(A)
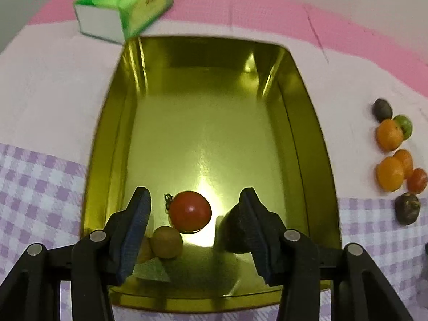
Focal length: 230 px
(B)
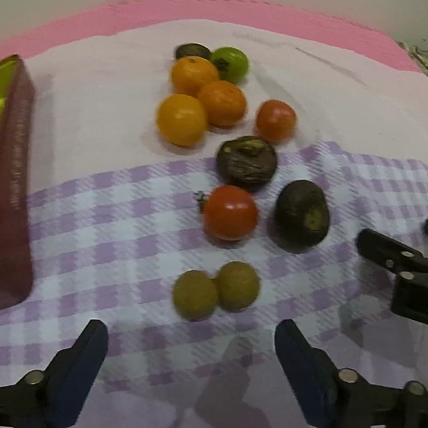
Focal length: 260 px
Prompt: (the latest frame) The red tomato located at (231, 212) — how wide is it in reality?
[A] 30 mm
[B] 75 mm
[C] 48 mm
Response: A

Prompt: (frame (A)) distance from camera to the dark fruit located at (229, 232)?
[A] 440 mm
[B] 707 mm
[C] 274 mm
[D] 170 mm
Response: D

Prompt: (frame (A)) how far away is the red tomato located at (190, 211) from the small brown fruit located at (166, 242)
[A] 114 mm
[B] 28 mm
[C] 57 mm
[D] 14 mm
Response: B

